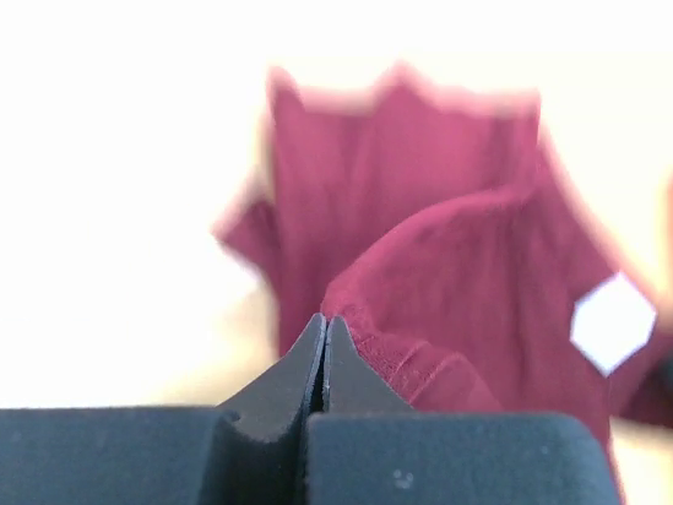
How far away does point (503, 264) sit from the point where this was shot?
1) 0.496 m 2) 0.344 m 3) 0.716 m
2)

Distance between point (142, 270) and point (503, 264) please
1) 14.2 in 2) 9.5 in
2)

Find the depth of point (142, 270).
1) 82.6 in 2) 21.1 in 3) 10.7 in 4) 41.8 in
3)

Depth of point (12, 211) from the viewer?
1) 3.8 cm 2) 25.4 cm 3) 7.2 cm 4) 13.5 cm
2)

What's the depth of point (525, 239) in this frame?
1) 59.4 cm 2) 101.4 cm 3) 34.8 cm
3)

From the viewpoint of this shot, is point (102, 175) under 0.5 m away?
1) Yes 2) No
1)

